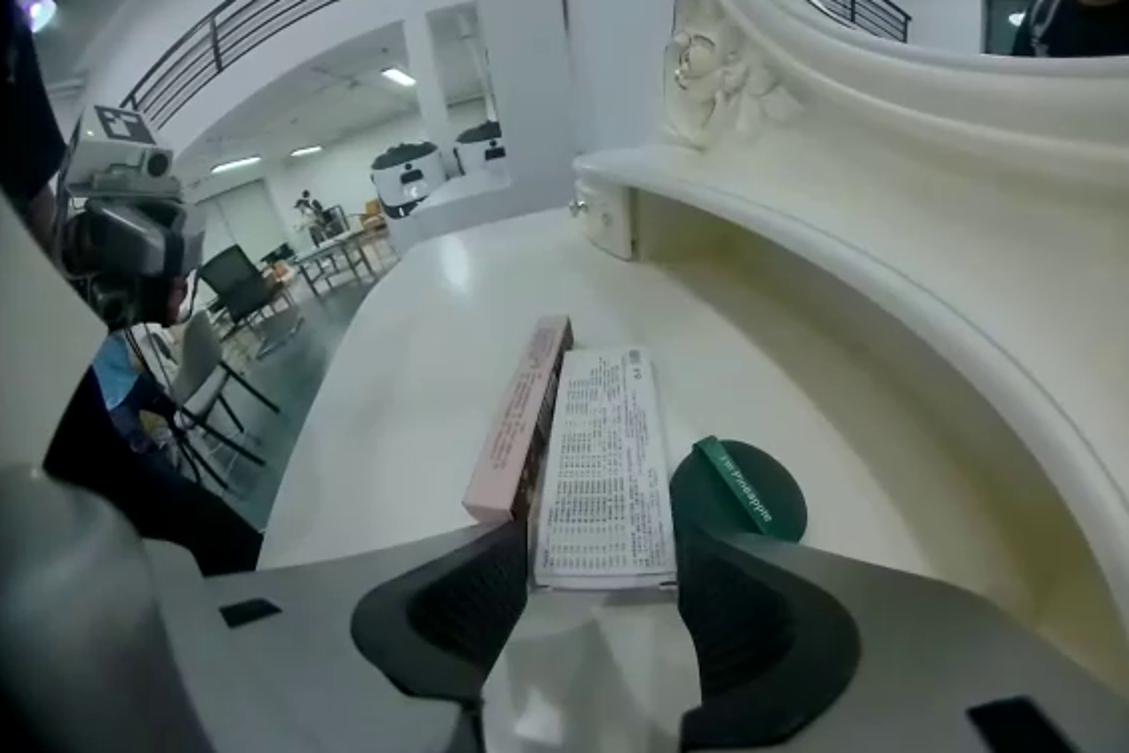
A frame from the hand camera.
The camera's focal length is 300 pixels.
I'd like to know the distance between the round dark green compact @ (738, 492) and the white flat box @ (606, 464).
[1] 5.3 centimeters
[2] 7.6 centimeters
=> 1
